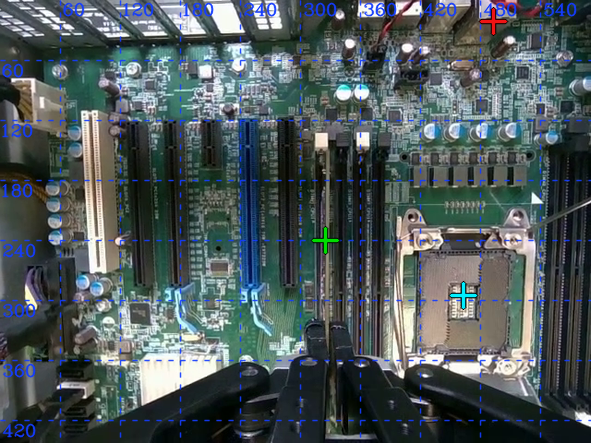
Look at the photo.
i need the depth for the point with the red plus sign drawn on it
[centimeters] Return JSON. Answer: {"result_cm": 16.4}
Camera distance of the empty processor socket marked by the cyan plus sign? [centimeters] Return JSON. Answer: {"result_cm": 19.9}
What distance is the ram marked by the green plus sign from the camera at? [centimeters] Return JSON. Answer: {"result_cm": 19.7}
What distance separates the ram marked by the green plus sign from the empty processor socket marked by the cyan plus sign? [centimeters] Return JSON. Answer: {"result_cm": 8.2}
